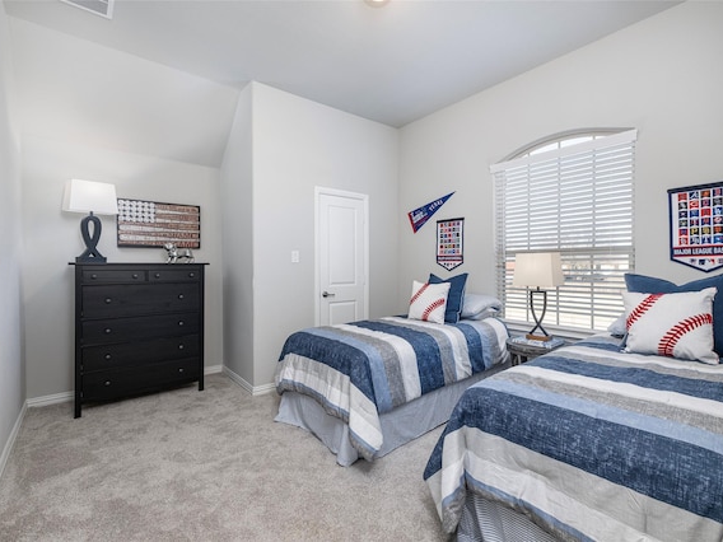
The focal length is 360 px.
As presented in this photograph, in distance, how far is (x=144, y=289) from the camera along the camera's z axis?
10.5 feet

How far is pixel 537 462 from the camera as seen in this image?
122 centimetres

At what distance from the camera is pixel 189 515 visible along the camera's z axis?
1744 mm

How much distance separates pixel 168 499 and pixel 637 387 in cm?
225

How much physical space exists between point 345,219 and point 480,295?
5.47ft

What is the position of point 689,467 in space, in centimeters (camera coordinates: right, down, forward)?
(89, 53, 94)

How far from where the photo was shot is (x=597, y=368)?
1638 mm

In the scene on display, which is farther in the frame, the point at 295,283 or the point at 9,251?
the point at 295,283

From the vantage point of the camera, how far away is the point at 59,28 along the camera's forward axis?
2.68m

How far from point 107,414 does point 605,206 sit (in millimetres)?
4239

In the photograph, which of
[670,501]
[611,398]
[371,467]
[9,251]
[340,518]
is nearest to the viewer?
[670,501]

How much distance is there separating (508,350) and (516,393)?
153 centimetres

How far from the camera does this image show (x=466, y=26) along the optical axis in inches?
101

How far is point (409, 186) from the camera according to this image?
433cm

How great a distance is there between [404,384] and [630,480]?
1.35 meters

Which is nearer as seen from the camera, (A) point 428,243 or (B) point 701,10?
(B) point 701,10

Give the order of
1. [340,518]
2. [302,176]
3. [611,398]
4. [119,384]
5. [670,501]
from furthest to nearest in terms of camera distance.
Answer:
[302,176]
[119,384]
[340,518]
[611,398]
[670,501]

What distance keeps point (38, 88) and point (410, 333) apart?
3484 millimetres

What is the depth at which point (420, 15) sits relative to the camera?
245cm

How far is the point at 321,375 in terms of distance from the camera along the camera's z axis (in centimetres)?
238

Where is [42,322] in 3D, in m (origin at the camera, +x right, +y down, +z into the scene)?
(-2.76, 0.45, 3.21)

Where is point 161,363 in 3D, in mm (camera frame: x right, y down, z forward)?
(-1784, 824, 3271)

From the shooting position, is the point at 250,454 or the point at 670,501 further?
the point at 250,454
